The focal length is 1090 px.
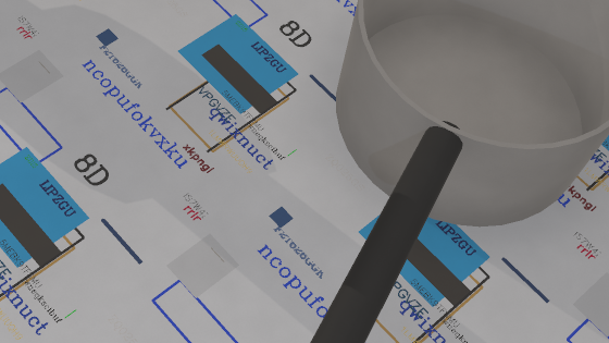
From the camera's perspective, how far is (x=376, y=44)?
73.1cm

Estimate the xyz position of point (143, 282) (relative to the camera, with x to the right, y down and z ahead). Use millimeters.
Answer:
(-93, 64, 624)

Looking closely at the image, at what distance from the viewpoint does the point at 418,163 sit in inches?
22.55

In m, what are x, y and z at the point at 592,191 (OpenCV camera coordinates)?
(0.182, 0.012, 0.699)

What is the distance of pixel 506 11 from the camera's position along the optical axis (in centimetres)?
73.9

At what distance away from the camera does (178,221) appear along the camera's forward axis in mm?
647

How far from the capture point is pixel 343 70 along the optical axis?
68.0 cm

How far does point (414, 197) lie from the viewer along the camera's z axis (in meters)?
0.555

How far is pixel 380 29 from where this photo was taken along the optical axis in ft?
2.411

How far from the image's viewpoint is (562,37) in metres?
0.722

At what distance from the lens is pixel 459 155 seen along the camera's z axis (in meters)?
0.607
